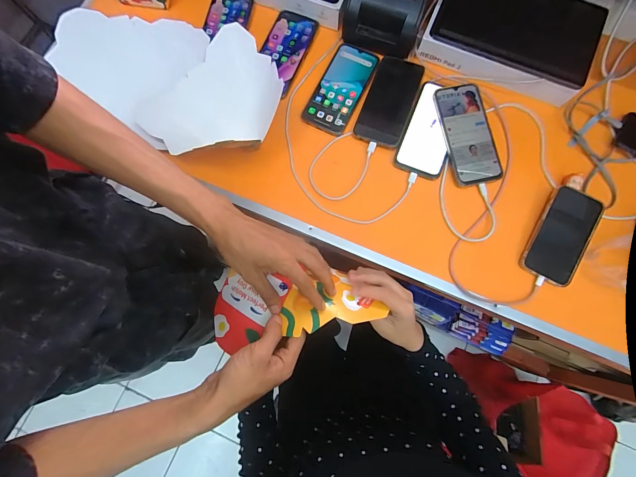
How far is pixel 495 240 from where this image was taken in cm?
48.0

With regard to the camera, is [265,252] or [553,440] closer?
[265,252]

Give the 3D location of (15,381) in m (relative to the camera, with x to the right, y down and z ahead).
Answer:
(-0.224, 0.106, 0.226)

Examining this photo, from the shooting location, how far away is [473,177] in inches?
19.55

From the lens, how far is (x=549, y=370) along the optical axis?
1024 mm

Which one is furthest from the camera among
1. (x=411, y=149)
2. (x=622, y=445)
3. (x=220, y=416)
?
(x=622, y=445)

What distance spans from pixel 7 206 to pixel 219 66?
367mm

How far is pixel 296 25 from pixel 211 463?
152.0 cm

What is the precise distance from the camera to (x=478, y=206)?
0.493 metres

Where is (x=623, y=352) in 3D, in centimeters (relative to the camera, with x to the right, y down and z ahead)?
(45.0, 16.7, 45.0)

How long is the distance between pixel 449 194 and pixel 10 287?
533mm

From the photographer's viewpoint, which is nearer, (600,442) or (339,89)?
(339,89)

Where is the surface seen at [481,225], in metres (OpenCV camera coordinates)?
(0.260, -0.021, 0.486)

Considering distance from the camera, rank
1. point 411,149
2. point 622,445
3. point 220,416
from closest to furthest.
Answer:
point 220,416 < point 411,149 < point 622,445

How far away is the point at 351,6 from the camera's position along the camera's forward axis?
523mm

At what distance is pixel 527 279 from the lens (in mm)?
467

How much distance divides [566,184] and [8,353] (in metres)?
0.696

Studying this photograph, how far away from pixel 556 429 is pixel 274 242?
133.9cm

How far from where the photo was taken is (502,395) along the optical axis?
981 mm

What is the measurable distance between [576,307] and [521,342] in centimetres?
60.1

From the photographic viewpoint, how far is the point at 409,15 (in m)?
0.508

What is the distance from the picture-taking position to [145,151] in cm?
30.1

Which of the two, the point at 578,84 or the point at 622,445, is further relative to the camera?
the point at 622,445
